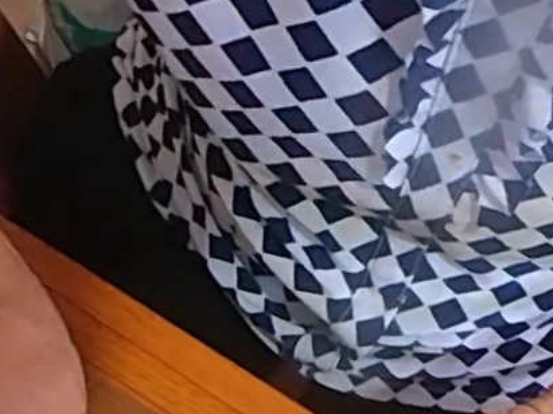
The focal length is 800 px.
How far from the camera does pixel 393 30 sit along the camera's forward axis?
25.4 cm

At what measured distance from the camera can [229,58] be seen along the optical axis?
28.8 cm

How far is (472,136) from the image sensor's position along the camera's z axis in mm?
274

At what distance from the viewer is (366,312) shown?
358mm

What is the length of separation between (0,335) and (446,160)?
15.8 centimetres

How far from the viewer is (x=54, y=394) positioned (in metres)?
0.207

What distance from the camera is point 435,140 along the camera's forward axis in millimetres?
280

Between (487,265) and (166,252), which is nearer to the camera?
(487,265)

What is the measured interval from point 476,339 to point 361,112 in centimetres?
15.2

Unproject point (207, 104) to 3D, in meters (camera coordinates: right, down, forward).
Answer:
(-0.025, -0.039, 0.323)

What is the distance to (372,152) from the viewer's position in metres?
0.290

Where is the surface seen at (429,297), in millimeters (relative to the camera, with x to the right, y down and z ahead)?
(69, 40, 354)

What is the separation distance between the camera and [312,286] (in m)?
0.366

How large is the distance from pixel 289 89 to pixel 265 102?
1.4 cm

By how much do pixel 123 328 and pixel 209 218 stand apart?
10.9 centimetres

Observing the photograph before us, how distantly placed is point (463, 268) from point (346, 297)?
57mm

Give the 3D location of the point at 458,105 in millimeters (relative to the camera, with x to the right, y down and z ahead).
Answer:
(60, -33, 267)

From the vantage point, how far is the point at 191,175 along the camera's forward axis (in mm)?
422

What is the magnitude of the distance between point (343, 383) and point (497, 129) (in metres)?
0.186
